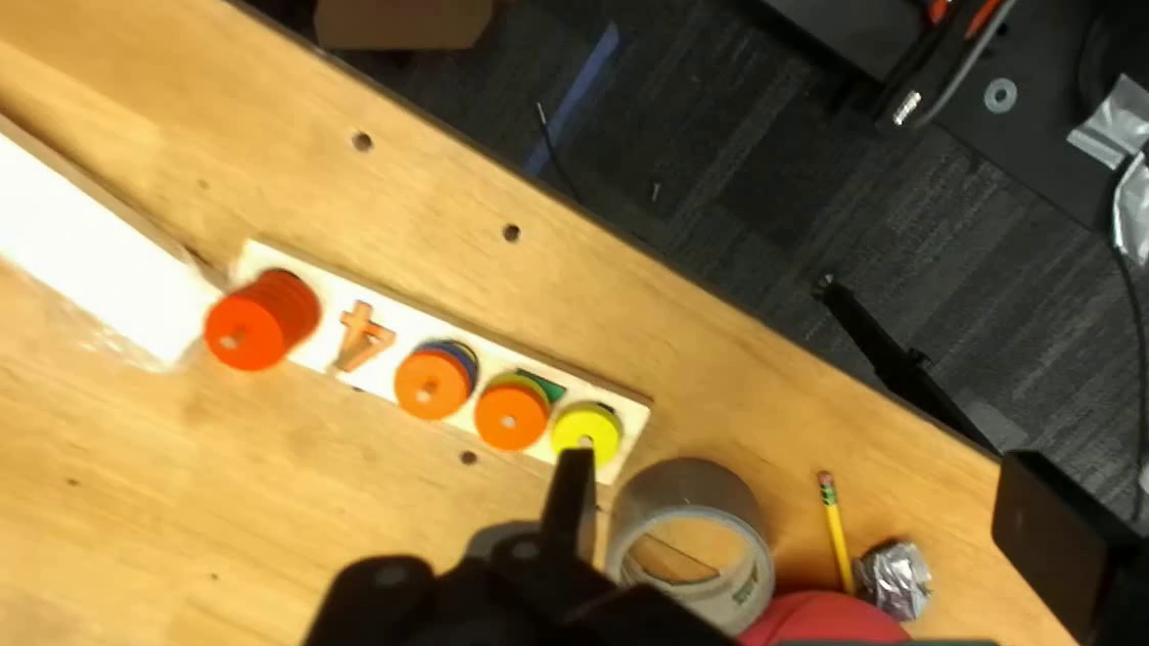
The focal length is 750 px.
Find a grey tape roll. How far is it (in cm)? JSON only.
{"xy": [683, 489], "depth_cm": 38.8}
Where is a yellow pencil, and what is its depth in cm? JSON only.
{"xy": [824, 476], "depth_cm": 42.0}
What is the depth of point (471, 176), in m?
0.362
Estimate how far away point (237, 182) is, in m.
0.363
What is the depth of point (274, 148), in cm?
35.7
